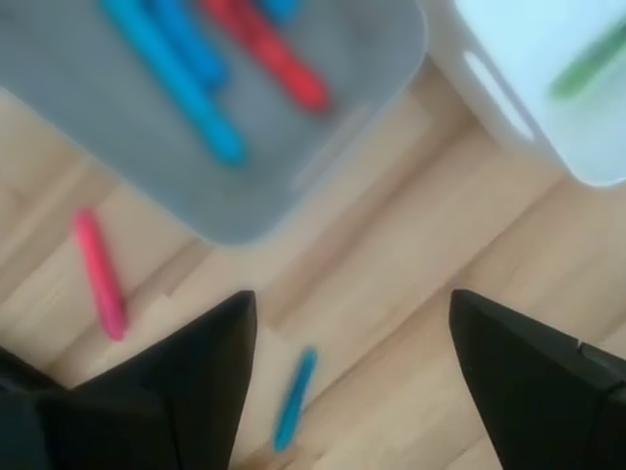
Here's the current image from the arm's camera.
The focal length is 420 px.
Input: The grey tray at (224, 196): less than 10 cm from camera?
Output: No
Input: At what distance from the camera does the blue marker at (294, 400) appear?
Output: 31.7 cm
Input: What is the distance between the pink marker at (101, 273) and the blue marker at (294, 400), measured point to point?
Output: 16.4 cm
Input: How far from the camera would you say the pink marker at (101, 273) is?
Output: 27.0 cm
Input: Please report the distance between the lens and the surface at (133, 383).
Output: 6.1 cm
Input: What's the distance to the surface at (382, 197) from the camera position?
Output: 28.2 cm
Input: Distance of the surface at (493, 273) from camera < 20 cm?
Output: No
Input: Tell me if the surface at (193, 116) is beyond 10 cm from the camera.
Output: Yes
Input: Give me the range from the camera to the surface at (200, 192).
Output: 24.2 cm
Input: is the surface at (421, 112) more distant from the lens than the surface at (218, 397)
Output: Yes
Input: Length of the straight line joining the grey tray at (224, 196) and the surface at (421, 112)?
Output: 13.5 cm
